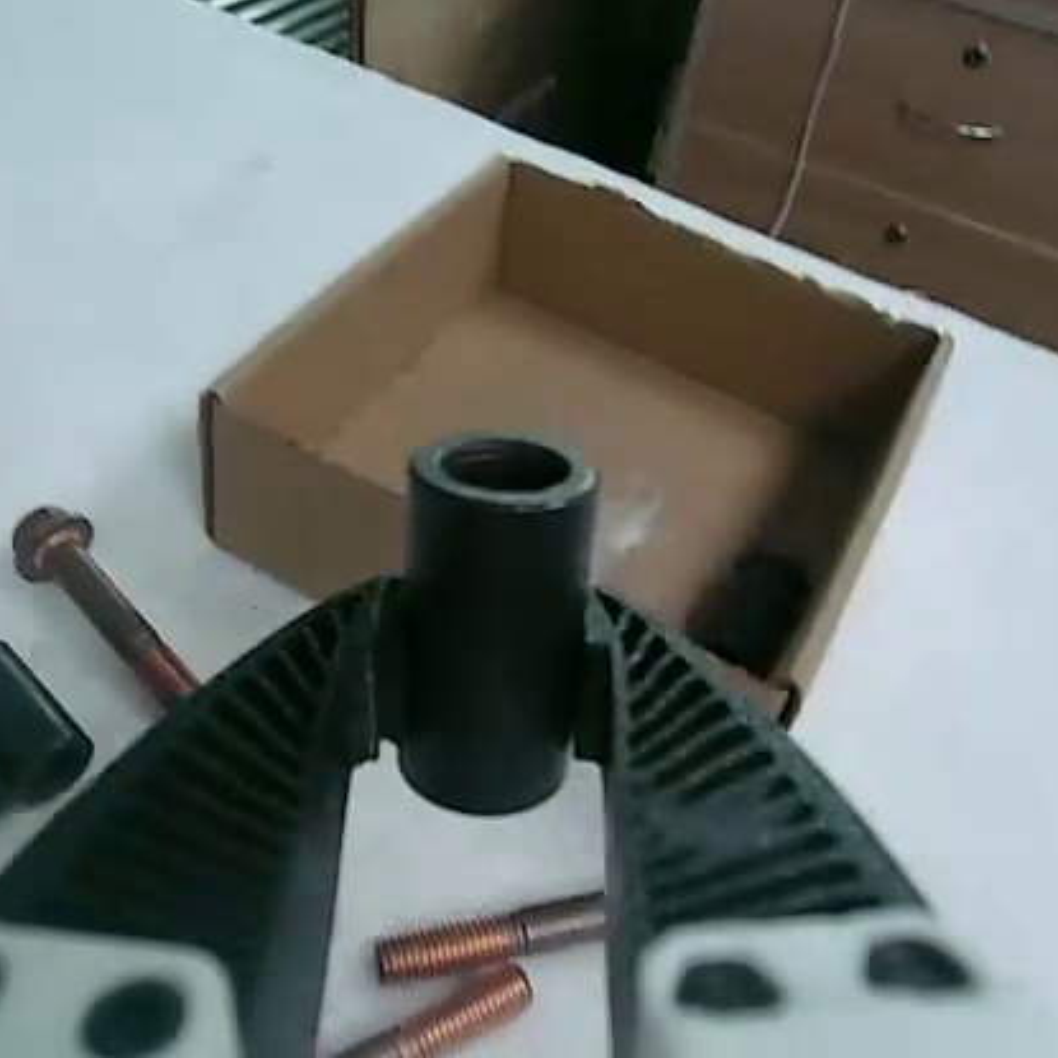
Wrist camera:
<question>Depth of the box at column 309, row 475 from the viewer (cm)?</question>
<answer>27.3 cm</answer>
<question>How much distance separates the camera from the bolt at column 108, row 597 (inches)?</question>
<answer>10.8 in</answer>
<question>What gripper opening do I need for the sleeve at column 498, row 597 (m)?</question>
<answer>0.023 m</answer>
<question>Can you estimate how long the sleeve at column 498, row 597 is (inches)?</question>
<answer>1.7 in</answer>
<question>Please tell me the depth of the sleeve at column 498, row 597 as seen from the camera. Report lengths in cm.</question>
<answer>11.9 cm</answer>
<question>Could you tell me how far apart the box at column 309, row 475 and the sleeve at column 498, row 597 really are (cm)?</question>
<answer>16.1 cm</answer>
